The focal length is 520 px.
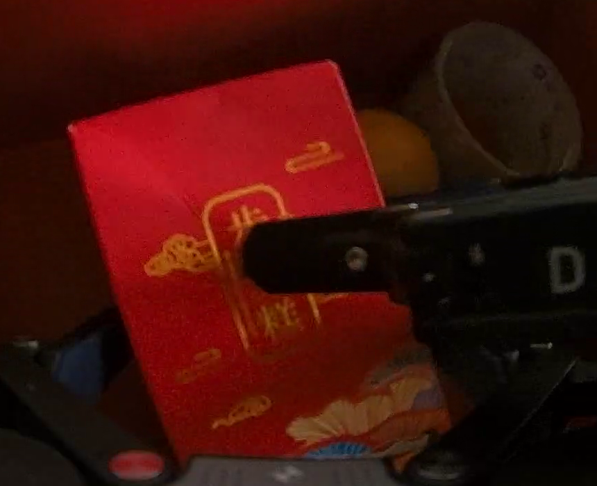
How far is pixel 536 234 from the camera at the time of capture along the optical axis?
59 millimetres

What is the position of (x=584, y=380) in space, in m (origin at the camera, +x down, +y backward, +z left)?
(0.027, -0.084, -0.053)

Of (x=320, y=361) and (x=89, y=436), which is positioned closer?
(x=89, y=436)

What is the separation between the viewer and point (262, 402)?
12.9cm

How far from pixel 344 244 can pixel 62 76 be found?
13.0cm

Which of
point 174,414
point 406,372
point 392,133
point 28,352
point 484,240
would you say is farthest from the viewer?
point 392,133

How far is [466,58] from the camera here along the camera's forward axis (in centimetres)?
22.7

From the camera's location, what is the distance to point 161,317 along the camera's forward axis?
4.74 inches

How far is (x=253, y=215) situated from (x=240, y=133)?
2.1 cm

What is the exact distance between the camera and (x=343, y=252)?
0.107 meters

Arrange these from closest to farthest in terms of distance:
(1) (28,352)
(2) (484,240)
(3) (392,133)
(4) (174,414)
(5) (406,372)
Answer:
(2) (484,240) < (1) (28,352) < (4) (174,414) < (5) (406,372) < (3) (392,133)

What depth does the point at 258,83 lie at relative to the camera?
0.133m

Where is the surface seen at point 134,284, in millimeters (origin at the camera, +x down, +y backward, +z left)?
(10, -119, 39)

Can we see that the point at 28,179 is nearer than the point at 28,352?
No

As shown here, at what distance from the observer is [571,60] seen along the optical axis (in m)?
0.212

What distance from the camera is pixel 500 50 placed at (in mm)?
225

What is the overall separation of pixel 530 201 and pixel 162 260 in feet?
0.287

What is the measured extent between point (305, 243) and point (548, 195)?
2.41 inches

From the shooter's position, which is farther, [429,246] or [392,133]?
[392,133]

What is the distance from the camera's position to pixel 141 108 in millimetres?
123

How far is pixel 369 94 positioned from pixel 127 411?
7.33 inches

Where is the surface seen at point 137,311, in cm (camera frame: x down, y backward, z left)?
(1.7, -11.8, 3.8)

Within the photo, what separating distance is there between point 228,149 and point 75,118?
108mm
